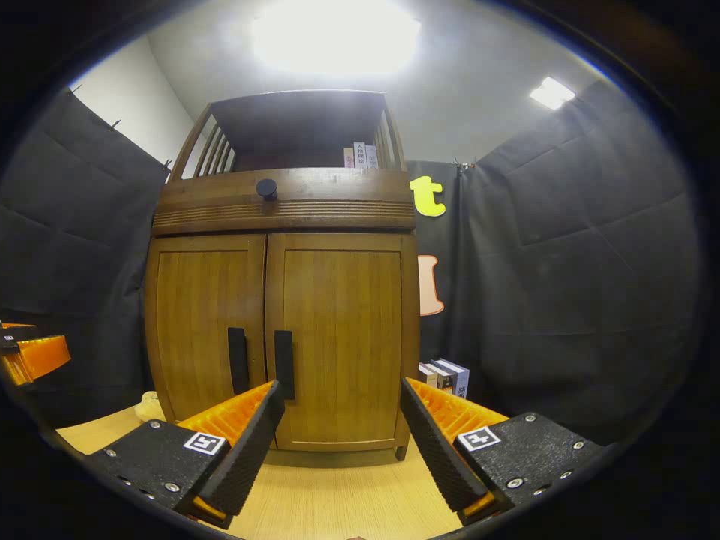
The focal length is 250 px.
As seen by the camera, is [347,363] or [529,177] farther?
[529,177]

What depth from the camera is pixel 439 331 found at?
45.70 inches

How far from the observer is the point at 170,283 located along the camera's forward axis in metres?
0.355

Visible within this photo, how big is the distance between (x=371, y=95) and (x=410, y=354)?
0.781 metres

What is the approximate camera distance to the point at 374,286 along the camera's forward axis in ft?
1.358

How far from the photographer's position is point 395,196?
45.3 cm

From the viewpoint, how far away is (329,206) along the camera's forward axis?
42.7 cm

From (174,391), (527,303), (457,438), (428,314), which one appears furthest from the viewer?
(428,314)

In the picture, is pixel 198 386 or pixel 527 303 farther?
pixel 527 303

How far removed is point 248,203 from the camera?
1.331ft

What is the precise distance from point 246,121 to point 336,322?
0.783 metres

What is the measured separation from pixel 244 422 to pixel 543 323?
0.902 meters

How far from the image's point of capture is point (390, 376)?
0.391 meters

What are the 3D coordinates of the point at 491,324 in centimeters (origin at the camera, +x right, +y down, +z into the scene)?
(55.4, 25.0, 87.5)

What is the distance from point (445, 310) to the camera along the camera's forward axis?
3.850 ft

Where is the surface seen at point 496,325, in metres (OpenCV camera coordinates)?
(0.563, 0.248, 0.846)

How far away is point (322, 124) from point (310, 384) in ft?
2.782

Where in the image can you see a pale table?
(338, 502)
